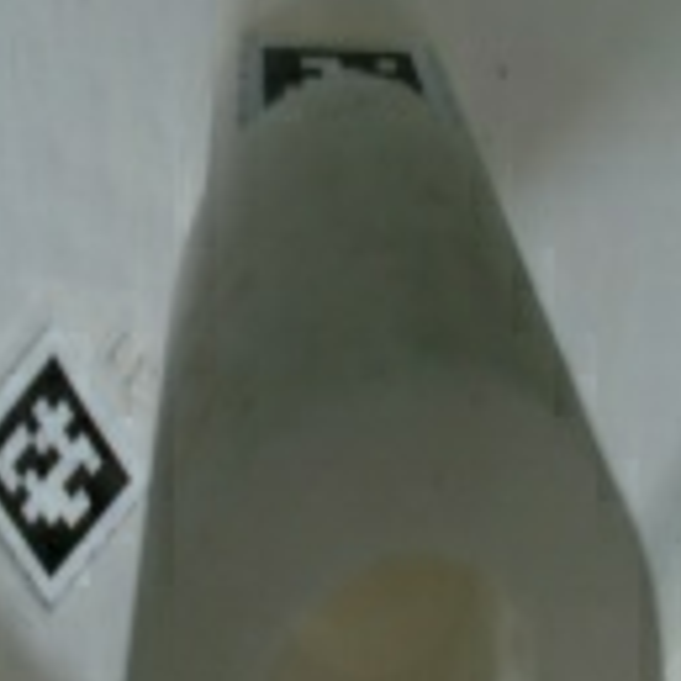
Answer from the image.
**Camera-to-spot at column 118, row 372 range?
1: 28.7 cm
2: 15.6 cm
3: 4.6 cm
4: 8.5 cm**
2

**Check whether the distance from the camera to the spot at column 314, row 208 exceeds 17 cm.
1: No
2: Yes**
1

**Now find how far the spot at column 118, row 372 is from the spot at column 620, row 345.
1: 4.8 cm
2: 9.7 cm
3: 19.4 cm
4: 38.9 cm**
2

**So how much further back is the spot at column 620, row 345 than the spot at column 329, row 213, then?
1: 9.2 cm
2: 20.0 cm**
1

**Between the spot at column 329, row 213 and the spot at column 546, row 388, how far is it?**
2.1 cm.

**What distance separates the spot at column 546, row 388 from the camera?
1: 2.9 cm
2: 6.0 cm
3: 4.2 cm
4: 8.7 cm**
2

